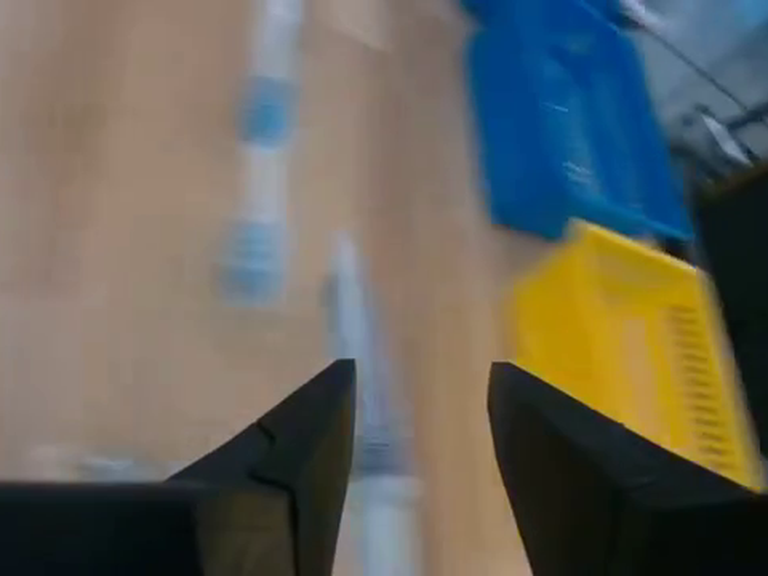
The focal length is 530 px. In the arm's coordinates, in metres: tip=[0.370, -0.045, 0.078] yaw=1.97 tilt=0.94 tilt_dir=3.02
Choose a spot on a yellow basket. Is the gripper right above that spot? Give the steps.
Yellow basket: pixel (621, 343)
Where the gripper would land: (264, 435)
Gap right in the image: about 0.207 m
Gap up in the image: about 0.067 m
Image right, in the arm's axes = (cos(yaw), sin(yaw)) = (cos(1.97), sin(1.97)) = (-0.389, 0.921)
Image up, in the arm's axes = (-sin(yaw), cos(yaw)) = (-0.921, -0.389)
Move = gap right * image right + gap up * image up = 0.207 * (-0.389, 0.921) + 0.067 * (-0.921, -0.389) = (-0.142, 0.165) m
Target = tip + move = (0.370, -0.045) + (-0.142, 0.165) = (0.228, 0.120) m
Length of the move = sqrt((-0.142)^2 + 0.165^2) = 0.218 m
Lined up (within 0.02 m)? 0.218 >= 0.02, so no
